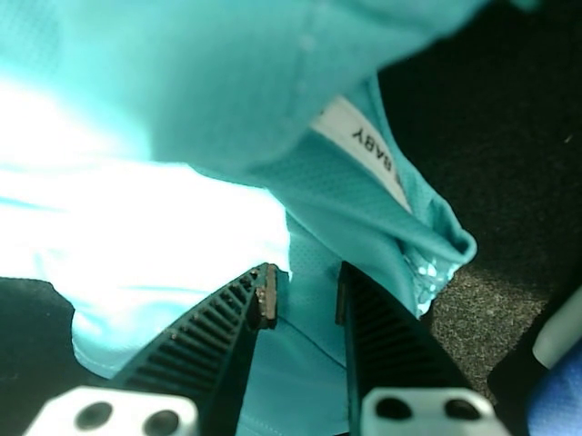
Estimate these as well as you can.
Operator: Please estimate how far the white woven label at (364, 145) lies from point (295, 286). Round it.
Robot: 5 cm.
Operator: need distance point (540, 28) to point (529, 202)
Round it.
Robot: 5 cm.
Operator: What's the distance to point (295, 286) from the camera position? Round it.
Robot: 14 cm.
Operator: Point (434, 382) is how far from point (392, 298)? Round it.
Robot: 3 cm.
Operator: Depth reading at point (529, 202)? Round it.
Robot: 12 cm.
